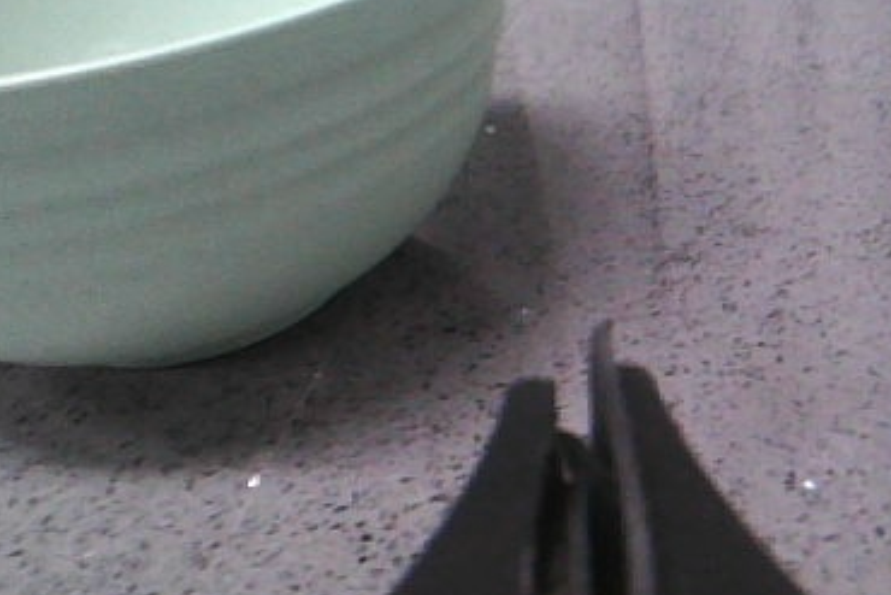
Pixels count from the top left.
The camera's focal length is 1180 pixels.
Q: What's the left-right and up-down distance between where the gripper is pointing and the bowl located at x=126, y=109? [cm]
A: Left by 8.1 centimetres / up by 0.2 centimetres.
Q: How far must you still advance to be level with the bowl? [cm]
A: 10.1 centimetres.
